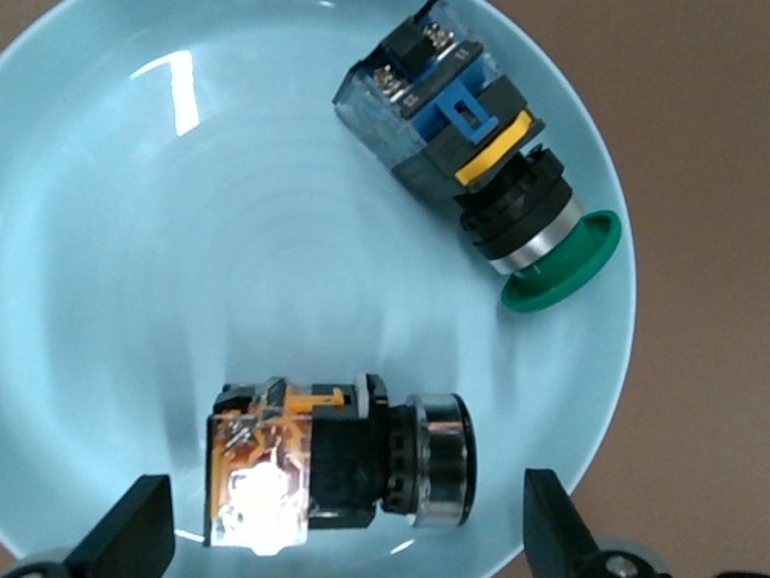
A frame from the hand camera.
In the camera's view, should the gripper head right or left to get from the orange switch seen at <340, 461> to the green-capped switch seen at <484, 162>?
Right
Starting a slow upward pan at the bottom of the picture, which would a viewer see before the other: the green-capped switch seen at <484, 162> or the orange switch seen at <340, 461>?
The orange switch
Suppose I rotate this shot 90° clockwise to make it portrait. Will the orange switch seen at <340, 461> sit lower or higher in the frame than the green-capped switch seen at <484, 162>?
Higher
